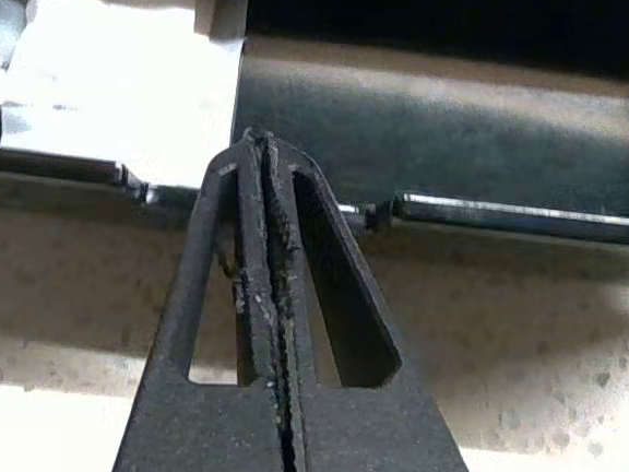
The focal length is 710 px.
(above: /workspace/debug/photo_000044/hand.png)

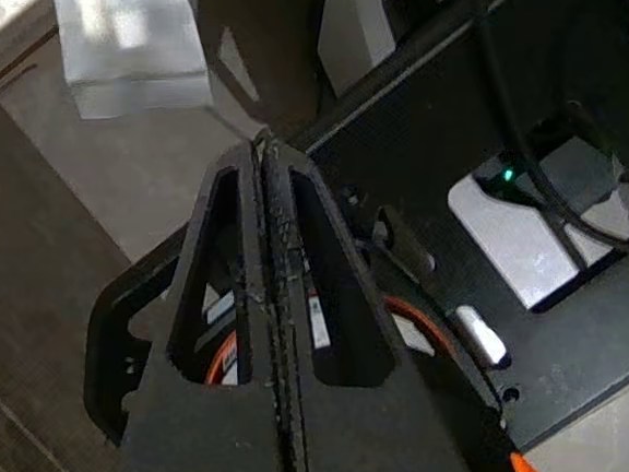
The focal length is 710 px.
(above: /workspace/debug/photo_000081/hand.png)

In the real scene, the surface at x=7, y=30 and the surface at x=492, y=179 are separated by 0.17 m, point to point.
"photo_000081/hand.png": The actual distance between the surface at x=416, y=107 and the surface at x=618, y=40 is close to 0.07 m.
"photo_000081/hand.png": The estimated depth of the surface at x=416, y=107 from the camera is 0.25 m.
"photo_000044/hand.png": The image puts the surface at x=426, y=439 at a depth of 0.08 m.
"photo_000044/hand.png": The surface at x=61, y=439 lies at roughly 0.17 m from the camera.
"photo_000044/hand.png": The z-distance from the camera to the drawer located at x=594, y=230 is 0.12 m.
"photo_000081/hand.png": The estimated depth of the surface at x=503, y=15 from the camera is 0.24 m.
